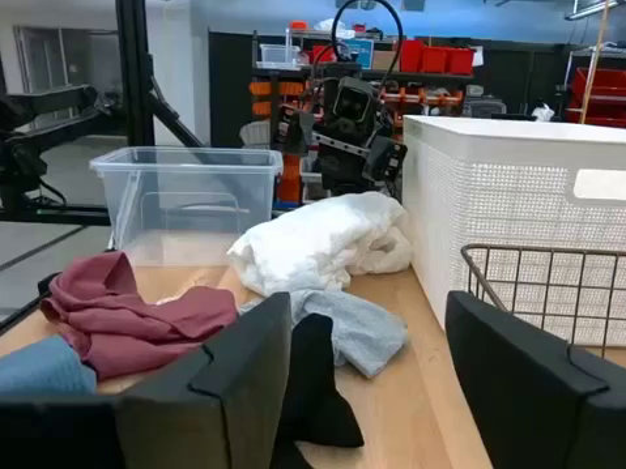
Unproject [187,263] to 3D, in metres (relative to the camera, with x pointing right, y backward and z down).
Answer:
(-0.184, -0.625, 0.042)

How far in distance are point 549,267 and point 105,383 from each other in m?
0.421

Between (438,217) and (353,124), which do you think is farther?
(353,124)

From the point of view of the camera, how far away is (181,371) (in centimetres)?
6.5

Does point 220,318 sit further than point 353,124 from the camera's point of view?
No

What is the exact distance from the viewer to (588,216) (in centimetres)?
38.4

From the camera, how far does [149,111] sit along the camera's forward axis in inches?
28.53

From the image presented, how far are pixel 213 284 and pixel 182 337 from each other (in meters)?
0.162

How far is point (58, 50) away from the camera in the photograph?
4.726 meters

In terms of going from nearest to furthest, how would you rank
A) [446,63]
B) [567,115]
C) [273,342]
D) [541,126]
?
[273,342], [541,126], [446,63], [567,115]

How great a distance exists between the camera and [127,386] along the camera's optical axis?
361 mm

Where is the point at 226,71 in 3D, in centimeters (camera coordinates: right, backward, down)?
(-97.2, -478.4, -184.2)

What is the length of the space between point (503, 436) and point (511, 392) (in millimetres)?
10

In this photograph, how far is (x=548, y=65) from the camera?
15.689 feet

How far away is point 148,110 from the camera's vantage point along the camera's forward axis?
723mm

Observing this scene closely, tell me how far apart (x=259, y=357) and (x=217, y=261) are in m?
0.572

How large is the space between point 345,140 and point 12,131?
24.70 inches

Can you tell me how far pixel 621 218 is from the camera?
15.07 inches

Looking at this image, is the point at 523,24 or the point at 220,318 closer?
the point at 220,318

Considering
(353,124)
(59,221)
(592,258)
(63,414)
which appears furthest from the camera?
(59,221)

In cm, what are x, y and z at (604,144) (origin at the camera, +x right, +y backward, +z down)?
(25.6, -36.0, -7.9)

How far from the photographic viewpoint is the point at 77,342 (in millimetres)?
379

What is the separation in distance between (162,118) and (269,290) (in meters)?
0.411
